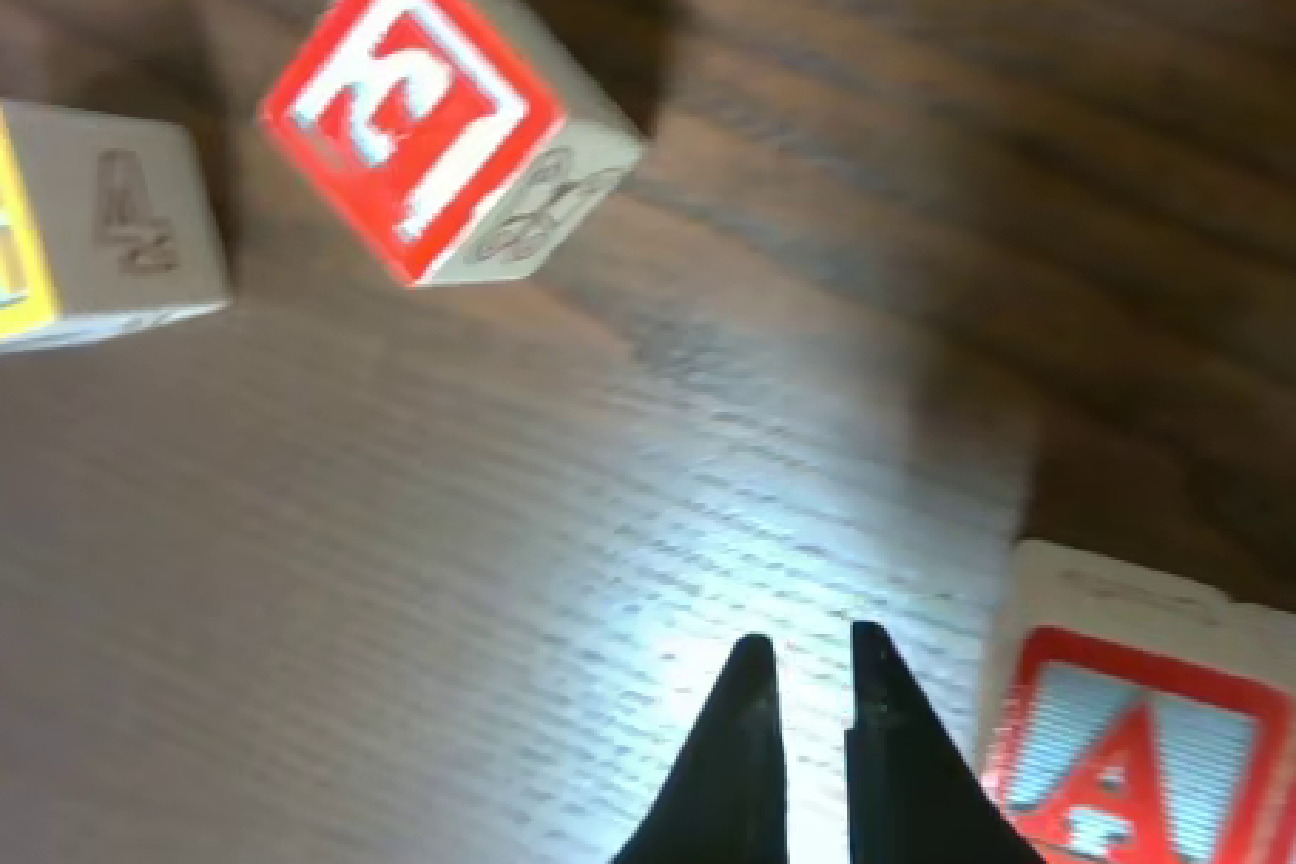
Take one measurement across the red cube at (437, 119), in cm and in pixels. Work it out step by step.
Actual size ≈ 4.0 cm
Edges: (328, 10), (561, 243)
Apparent size = √((561 − 328)² + (243 − 10)²) = 330 px
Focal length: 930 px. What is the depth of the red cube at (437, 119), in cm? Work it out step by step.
Depth = focal length × actual size / apparent size = 930 × 4.0 / 330 = 11.3 cm
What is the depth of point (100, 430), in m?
0.16
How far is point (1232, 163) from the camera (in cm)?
11.7
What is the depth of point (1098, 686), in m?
0.10
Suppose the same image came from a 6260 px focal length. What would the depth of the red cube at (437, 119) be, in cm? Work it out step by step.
Depth = focal length × actual size / apparent size = 6260 × 4.0 / 330 = 75.9 cm
